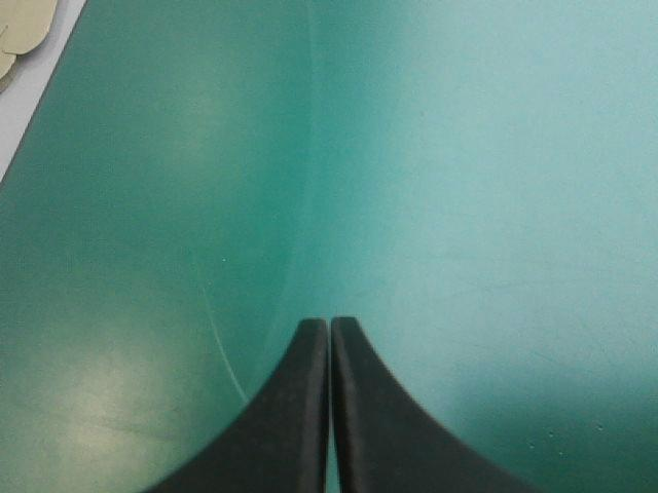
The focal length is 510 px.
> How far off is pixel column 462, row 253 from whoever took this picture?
approx. 12.5 inches
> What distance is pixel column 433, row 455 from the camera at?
approx. 2.6 inches
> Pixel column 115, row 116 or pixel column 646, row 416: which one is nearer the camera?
pixel column 646, row 416
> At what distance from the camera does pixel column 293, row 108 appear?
approx. 13.5 inches
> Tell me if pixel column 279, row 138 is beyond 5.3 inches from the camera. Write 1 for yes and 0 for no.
1
